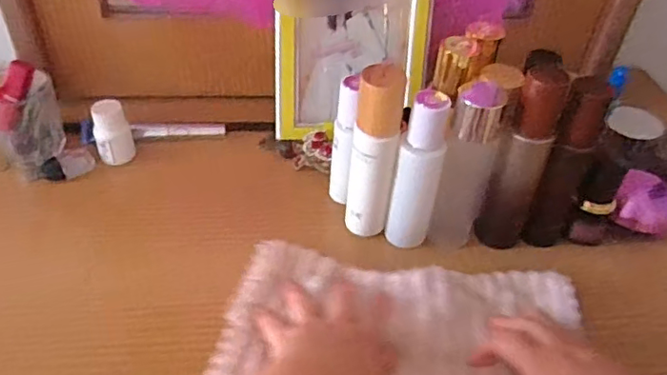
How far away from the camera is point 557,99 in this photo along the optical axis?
482 millimetres

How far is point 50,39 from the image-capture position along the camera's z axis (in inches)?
24.80

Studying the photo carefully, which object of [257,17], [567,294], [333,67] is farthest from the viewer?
[333,67]

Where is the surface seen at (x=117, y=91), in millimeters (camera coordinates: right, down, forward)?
(-257, -114, 689)

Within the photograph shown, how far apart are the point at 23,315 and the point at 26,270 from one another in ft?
0.17

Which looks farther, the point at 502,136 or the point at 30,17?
the point at 30,17

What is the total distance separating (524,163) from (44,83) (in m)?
0.48

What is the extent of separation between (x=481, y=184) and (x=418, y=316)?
0.14 meters

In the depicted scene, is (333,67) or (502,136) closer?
(502,136)

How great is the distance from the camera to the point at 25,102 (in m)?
0.59

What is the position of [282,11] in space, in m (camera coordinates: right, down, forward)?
(-0.055, -0.189, 0.622)

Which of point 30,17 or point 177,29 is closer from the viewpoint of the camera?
point 30,17

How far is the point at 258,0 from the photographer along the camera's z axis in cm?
62.2

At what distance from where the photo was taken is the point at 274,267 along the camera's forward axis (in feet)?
1.71

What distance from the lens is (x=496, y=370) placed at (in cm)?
45.2

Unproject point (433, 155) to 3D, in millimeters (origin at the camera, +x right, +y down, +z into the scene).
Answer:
(88, -28, 512)

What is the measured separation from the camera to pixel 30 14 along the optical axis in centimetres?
60.7

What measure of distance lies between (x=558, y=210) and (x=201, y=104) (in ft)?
1.43

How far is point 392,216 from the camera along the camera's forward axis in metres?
0.56

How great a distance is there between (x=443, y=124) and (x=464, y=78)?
0.06 metres

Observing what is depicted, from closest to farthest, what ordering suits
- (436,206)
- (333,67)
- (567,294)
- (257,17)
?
(567,294)
(436,206)
(257,17)
(333,67)

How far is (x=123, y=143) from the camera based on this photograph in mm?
626

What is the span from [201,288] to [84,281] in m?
0.12
